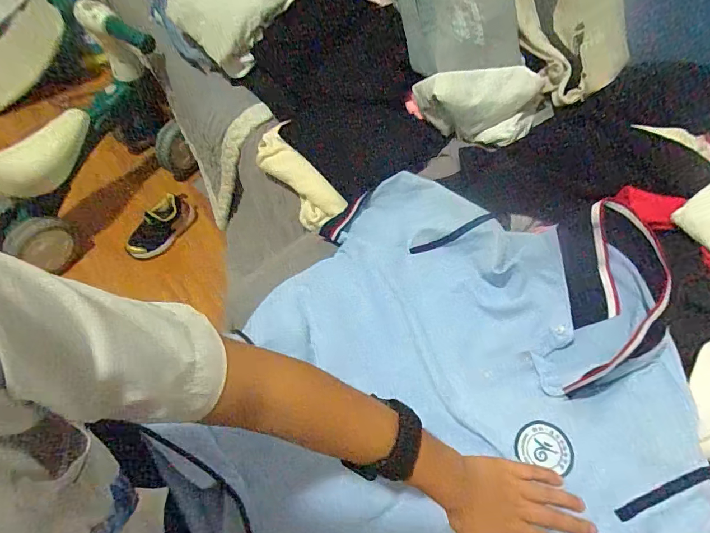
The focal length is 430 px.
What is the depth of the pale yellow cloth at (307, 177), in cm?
68.1
